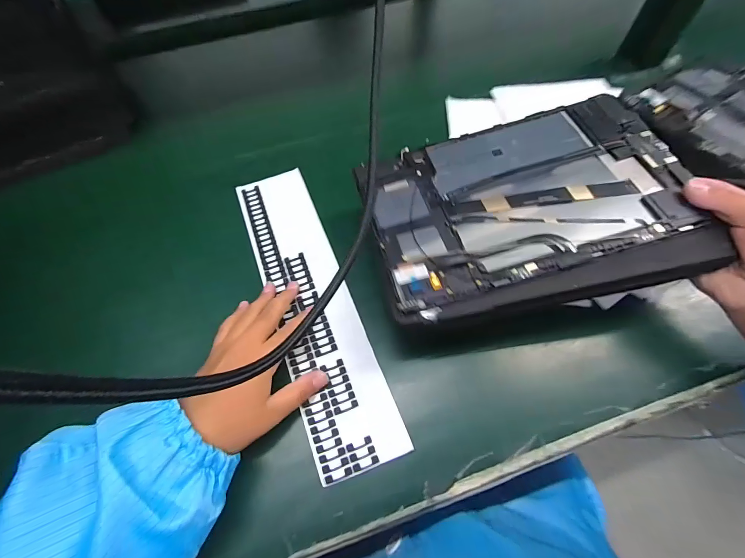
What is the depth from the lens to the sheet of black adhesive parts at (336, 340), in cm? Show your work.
Edge pixels: (269, 176), (366, 471)
Real size across the view ≈ 28.3 cm
Apparent size = sqrt((366 - 269)^2 + (471 - 176)^2) = 311 px
Focal length ≈ 350 px
Depth = focal length * real size / apparent size = 350 * 28.3 / 311 = 31.8 cm
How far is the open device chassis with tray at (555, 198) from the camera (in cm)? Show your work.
Edge pixels: (380, 248), (692, 176)
Real size across the view ≈ 24.7 cm
Apparent size = sqrt((692 - 380)^2 + (248 - 176)^2) = 320 px
Depth = focal length * real size / apparent size = 350 * 24.7 / 320 = 27.0 cm
